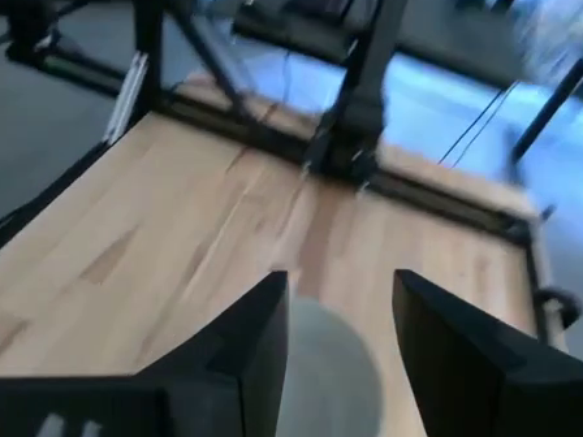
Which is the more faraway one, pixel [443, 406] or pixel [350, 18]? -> pixel [350, 18]
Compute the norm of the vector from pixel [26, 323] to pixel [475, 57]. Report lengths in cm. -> approx. 99.7 cm
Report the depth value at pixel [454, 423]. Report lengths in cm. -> approx. 7.2 cm
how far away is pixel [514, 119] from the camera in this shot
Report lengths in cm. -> approx. 299.7 cm
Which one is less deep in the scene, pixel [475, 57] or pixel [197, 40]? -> pixel [197, 40]
